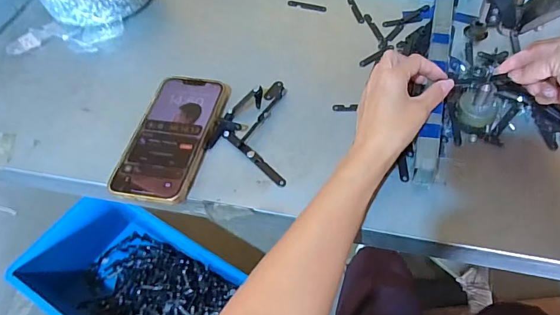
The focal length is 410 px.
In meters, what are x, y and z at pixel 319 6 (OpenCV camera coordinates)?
(0.054, -0.197, 0.537)

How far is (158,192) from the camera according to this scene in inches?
15.64

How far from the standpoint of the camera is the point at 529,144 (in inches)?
14.90

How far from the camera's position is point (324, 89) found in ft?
1.494

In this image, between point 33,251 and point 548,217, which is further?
point 33,251

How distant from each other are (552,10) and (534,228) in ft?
0.592

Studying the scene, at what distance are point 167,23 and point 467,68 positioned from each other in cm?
37.7

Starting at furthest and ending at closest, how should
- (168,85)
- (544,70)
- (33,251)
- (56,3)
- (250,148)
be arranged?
(33,251) → (56,3) → (168,85) → (250,148) → (544,70)

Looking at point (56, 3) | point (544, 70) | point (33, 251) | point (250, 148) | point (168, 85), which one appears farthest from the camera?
point (33, 251)

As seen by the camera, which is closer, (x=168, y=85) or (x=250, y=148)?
(x=250, y=148)

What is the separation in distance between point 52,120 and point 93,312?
2.821ft

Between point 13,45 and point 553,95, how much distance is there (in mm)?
608

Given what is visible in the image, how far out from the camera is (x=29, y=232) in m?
1.392

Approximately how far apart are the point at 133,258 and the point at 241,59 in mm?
940

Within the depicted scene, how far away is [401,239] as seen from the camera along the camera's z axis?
0.355 meters

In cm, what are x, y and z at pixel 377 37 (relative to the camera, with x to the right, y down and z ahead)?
(12.2, -14.7, 49.2)

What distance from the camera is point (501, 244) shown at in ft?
1.082

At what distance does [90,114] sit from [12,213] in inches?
44.79

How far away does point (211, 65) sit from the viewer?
500mm

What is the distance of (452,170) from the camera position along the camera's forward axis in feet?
1.231

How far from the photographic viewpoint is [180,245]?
3.977ft

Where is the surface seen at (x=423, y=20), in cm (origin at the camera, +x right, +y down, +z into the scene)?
(18.2, -17.2, 49.7)

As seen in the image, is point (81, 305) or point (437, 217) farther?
point (81, 305)
